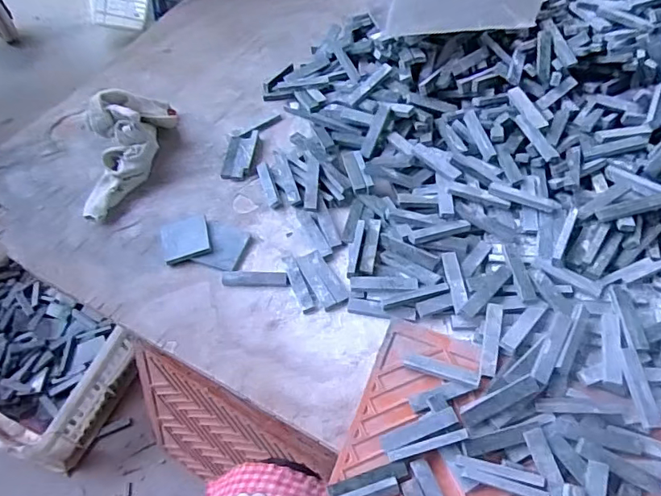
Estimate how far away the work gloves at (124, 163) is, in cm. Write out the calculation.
Endpoints: (103, 90), (103, 221)
Physical size ≈ 14.2 cm
Size in the image = 221 − 90 = 131 px
Focal length ≈ 500 px
Depth = focal length × physical size / size in the image = 500 × 14.2 / 131 = 54.2 cm
